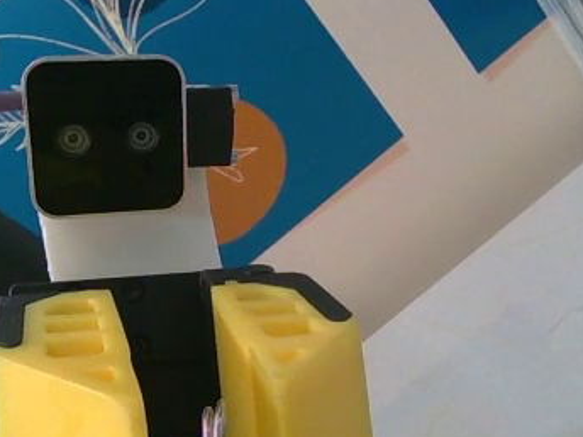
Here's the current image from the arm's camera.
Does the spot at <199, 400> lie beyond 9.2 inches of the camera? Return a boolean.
false
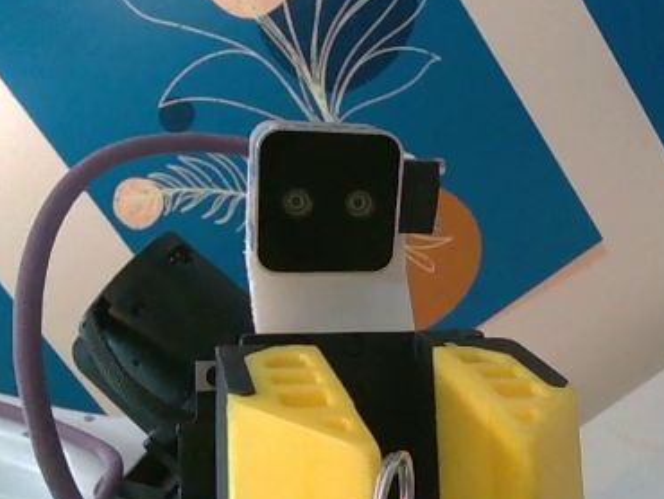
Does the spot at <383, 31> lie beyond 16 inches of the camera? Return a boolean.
true
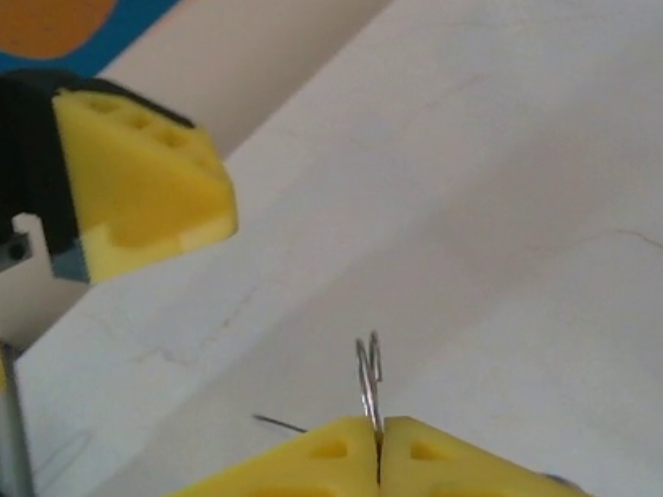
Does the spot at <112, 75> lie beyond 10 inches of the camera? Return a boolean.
true
